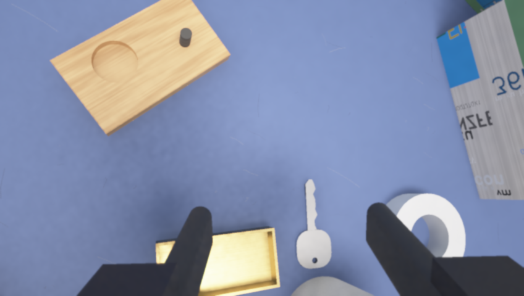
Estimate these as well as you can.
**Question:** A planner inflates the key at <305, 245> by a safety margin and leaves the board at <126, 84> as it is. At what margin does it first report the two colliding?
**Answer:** 9.8 centimeters

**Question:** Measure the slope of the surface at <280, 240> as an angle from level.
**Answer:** 0°

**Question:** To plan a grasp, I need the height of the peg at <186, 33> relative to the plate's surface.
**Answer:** 1.3 centimeters

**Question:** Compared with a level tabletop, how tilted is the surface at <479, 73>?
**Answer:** 90°

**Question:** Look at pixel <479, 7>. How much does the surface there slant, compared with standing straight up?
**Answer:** 0°

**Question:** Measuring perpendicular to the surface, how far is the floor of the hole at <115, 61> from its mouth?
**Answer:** 0.6 centimeters

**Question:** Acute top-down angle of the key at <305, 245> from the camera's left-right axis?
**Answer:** 88°

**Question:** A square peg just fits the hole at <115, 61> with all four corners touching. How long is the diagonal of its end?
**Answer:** 2.6 centimeters

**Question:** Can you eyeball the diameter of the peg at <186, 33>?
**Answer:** 0.7 centimeters

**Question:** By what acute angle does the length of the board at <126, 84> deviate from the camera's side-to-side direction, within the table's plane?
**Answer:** 38°

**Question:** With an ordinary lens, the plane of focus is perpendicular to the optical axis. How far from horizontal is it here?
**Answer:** 17°

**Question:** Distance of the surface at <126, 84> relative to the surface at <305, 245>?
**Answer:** 15.2 centimeters

